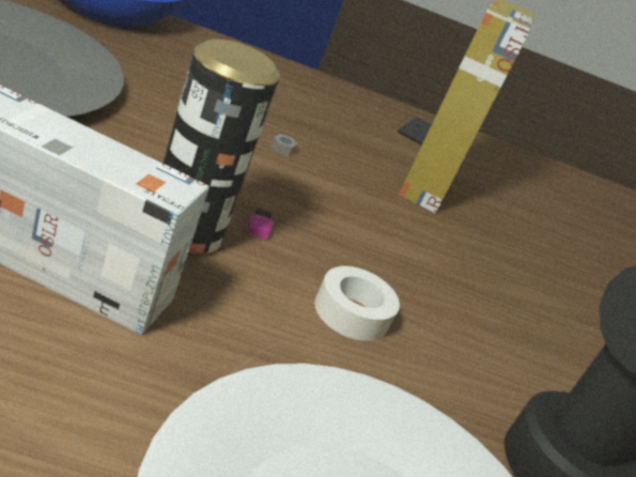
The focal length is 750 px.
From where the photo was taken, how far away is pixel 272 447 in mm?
383

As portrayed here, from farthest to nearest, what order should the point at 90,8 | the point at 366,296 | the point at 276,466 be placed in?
the point at 90,8 > the point at 366,296 > the point at 276,466

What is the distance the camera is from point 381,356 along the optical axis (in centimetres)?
48.3

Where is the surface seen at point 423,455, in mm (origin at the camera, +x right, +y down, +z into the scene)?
(57, 118, 410)

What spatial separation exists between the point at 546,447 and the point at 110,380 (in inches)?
9.36

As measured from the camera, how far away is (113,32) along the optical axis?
758 mm

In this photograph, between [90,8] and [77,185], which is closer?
[77,185]

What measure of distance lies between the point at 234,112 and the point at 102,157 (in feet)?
0.27

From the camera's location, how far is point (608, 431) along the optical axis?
40.3 cm

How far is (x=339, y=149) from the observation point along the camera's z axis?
718 millimetres

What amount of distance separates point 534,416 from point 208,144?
24.7cm

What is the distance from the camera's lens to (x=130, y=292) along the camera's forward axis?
410mm

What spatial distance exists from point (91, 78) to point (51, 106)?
2.85 inches

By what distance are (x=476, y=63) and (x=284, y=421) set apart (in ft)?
1.16

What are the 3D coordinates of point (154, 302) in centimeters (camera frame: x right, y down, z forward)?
(-9.0, 3.5, 41.5)

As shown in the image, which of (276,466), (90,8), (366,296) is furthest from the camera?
(90,8)

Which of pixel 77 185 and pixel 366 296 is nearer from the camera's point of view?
pixel 77 185

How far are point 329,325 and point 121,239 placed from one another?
156mm

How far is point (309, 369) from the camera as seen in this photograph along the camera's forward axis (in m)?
0.42

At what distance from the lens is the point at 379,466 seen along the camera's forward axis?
40.0cm

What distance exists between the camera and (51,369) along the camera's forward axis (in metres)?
0.38

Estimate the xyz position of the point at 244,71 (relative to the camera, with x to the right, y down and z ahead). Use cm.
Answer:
(-4.2, -9.6, 43.1)
